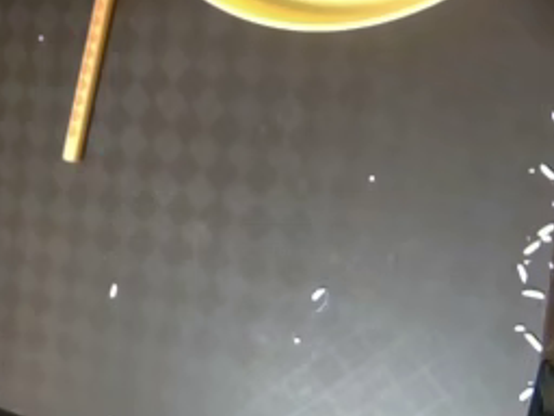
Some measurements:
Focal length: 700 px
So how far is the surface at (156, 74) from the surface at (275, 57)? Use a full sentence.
A straight line from the surface at (156, 74) to the surface at (275, 57) would be 55 millimetres long.
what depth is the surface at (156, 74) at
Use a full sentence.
The picture puts the surface at (156, 74) at a depth of 294 millimetres.
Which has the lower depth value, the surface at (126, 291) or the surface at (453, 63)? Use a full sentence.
The surface at (126, 291) and the surface at (453, 63) differ in depth, and the closer of them is the surface at (453, 63).
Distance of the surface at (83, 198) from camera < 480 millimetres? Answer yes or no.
yes
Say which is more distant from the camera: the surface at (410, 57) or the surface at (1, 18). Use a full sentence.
As for the surface at (410, 57) and the surface at (1, 18), the farther away is the surface at (1, 18).
